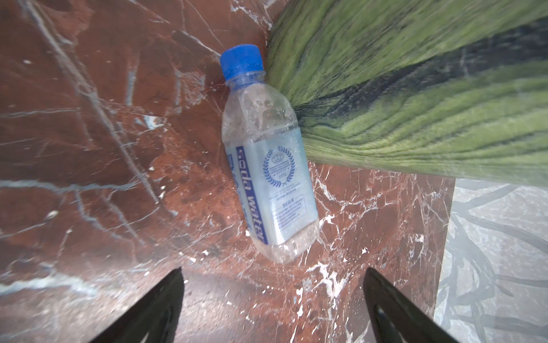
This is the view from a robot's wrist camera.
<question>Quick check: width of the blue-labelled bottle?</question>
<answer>6.3 centimeters</answer>
